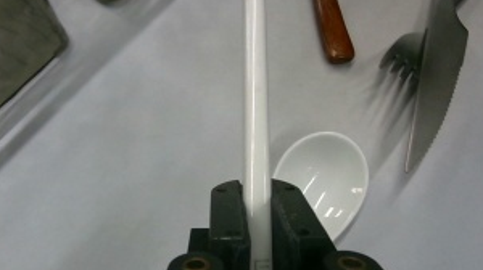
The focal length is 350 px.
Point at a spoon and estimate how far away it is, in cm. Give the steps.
Pixel: (322, 164)
Edge pixels: (297, 142), (359, 207)
Size in the image = sqrt((359 - 297)**2 + (207 - 142)**2) = 90 px
Actual size ~ 4.1 cm
Distance from the camera = focal length * actual size / size in the image = 350 * 4.1 / 90 = 15.9 cm
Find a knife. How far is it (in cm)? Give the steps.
Pixel: (448, 32)
Edge pixels: (419, 80), (454, 86)
Size in the image = sqrt((454 - 419)**2 + (86 - 80)**2) = 36 px
Actual size ~ 1.8 cm
Distance from the camera = focal length * actual size / size in the image = 350 * 1.8 / 36 = 17.5 cm
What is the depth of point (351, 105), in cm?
19.0
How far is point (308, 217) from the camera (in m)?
0.084
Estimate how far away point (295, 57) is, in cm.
19.8
